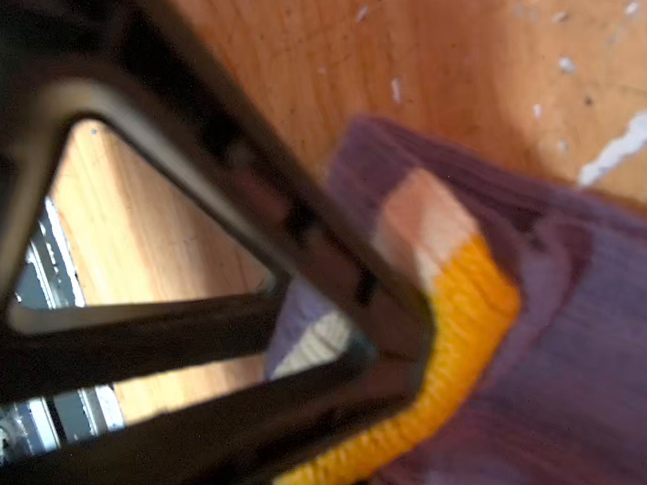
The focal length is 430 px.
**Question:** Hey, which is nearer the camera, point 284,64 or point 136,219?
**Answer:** Point 284,64

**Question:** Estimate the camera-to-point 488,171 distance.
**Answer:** 8.0 centimeters

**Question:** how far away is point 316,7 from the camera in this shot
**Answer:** 8.3 centimeters

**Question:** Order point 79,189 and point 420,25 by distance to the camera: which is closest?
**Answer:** Point 420,25

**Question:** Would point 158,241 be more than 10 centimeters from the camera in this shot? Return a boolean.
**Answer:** True

